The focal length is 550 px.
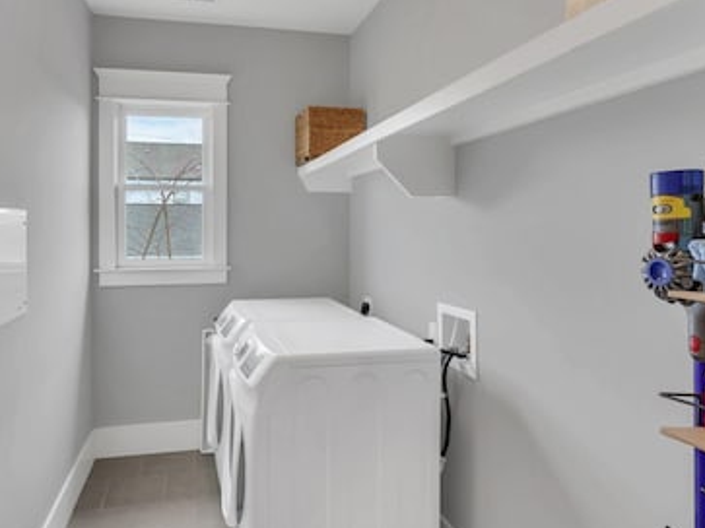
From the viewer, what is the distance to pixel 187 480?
116 inches

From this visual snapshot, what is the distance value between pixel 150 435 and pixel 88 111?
6.37 feet

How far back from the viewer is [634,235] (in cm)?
132

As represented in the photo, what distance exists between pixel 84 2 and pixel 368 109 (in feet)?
5.48

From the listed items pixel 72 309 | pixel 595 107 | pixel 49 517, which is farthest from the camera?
pixel 72 309

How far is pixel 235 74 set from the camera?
3287mm

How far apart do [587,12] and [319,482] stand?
1.52m

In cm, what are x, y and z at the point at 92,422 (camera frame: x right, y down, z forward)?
(-153, 93, 315)

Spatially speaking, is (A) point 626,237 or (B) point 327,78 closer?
(A) point 626,237

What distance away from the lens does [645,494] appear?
4.35 ft

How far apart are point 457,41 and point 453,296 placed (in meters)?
0.98

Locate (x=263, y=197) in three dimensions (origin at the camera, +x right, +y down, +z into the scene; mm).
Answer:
(-569, -424, 3385)

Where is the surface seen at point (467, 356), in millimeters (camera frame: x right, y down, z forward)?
(413, 335, 2074)

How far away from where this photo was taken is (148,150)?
325cm

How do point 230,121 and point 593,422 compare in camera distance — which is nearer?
point 593,422

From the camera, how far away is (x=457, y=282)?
7.00ft

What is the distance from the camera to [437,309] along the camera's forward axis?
2289 millimetres

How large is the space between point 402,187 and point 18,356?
1.48m

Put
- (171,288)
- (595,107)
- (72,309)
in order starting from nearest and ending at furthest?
(595,107), (72,309), (171,288)

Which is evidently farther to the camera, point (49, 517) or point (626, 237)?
point (49, 517)

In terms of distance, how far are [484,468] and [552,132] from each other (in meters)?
1.16

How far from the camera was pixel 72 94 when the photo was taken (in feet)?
8.44

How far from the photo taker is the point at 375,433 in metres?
1.87
